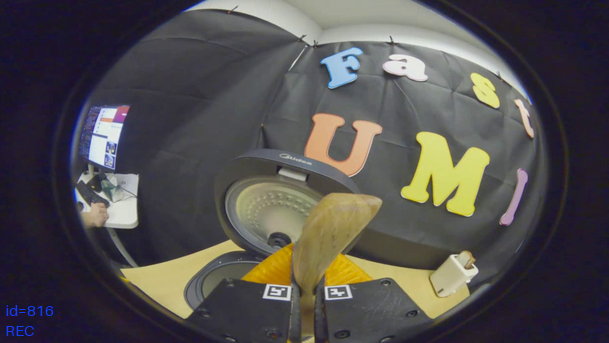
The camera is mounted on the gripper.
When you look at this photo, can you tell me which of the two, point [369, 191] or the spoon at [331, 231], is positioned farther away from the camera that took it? Point [369, 191].
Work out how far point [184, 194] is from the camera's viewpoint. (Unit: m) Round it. 0.74 m.
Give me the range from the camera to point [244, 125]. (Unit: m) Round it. 0.88 m.
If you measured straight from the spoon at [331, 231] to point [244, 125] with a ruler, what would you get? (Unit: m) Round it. 0.94 m.
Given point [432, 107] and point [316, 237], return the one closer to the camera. Point [316, 237].
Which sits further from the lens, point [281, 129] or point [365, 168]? Point [281, 129].
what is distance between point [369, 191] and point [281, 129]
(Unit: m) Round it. 0.58 m.
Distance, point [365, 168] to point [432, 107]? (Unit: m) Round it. 0.48 m.
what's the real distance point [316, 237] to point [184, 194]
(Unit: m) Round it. 0.96 m.
